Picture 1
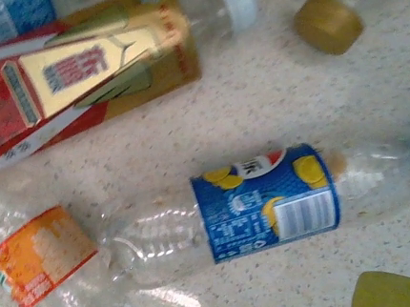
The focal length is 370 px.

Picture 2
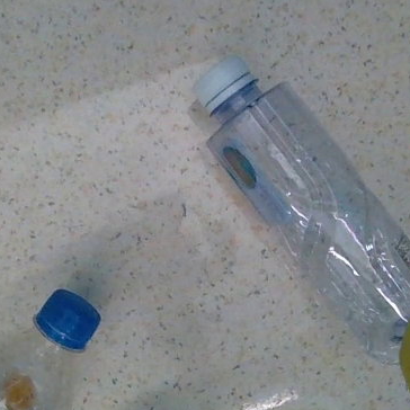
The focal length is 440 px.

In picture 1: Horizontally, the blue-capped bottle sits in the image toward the right.
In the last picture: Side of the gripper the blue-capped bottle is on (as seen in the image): left
